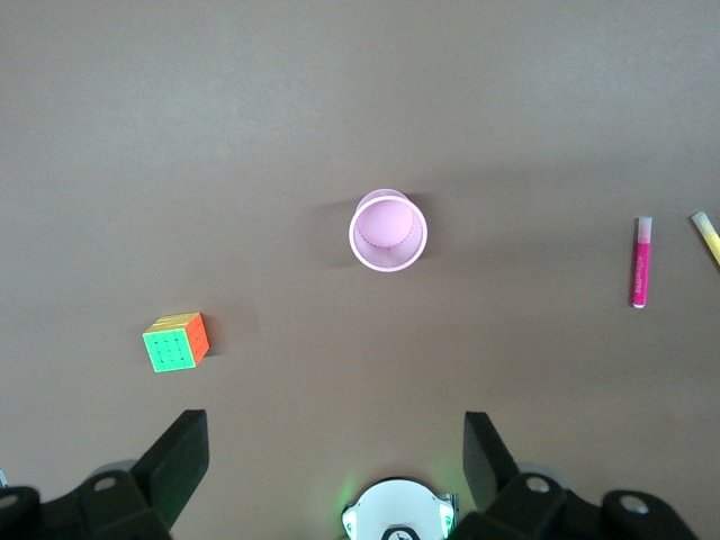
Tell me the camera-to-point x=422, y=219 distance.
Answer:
506 mm
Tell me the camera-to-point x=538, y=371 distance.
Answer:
665 mm
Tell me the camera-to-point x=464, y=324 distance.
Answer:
643 mm
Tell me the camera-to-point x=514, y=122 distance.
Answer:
559 mm
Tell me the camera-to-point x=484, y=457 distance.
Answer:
123 mm
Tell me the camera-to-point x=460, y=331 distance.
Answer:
646 mm
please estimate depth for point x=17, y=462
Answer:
720 mm
